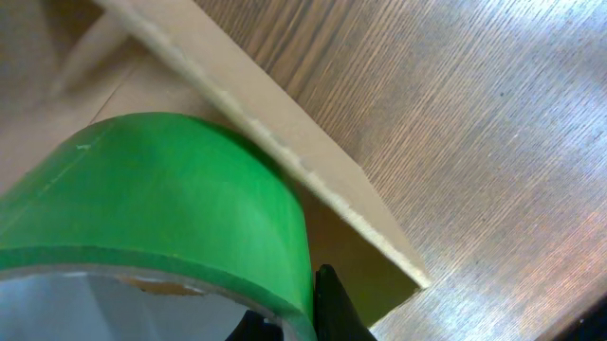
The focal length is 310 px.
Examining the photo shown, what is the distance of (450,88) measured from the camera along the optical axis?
17.9cm

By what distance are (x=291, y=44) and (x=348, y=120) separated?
5.4 cm

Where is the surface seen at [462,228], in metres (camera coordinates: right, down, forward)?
(0.114, 0.041, 0.220)

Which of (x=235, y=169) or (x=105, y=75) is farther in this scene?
(x=105, y=75)

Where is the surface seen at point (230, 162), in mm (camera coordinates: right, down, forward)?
(-20, -2, 84)

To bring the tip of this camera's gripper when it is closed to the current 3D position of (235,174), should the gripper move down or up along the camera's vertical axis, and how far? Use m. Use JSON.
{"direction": "up", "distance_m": 0.033}

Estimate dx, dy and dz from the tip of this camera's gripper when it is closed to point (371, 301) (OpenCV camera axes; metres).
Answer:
(0.025, 0.014, 0.017)

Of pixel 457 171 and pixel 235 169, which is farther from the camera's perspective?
pixel 457 171

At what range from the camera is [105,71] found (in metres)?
0.162

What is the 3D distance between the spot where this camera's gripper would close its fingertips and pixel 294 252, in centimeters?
1.9

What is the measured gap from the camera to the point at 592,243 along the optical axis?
23.5 cm

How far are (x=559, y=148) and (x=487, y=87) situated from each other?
71 mm

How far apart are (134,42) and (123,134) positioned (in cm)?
10.5

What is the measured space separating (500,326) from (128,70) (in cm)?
34.3

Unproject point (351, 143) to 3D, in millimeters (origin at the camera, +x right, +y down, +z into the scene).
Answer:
(29, -17, 188)

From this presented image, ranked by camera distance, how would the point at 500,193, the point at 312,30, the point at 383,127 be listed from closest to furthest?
the point at 312,30 < the point at 383,127 < the point at 500,193

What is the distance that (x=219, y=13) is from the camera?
15.5 centimetres

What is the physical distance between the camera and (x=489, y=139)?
0.193 m

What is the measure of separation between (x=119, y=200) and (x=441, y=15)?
173 millimetres

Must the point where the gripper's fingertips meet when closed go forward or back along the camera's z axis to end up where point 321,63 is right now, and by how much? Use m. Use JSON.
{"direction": "forward", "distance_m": 0.073}

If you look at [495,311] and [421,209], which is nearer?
[421,209]

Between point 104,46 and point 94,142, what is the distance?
0.110 metres

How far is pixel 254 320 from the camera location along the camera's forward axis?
6.2 cm

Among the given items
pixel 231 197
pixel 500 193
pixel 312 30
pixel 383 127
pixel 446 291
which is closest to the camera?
pixel 231 197

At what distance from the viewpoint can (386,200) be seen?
20.6cm

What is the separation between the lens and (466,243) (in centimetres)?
22.6

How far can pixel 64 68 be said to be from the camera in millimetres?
160
